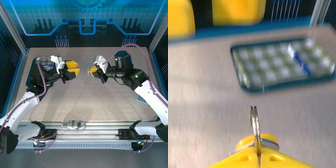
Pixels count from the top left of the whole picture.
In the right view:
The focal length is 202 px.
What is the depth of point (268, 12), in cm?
79.1
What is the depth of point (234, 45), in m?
0.67
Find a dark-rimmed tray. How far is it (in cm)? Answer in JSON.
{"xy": [287, 84], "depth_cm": 58.5}
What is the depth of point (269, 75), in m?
0.60
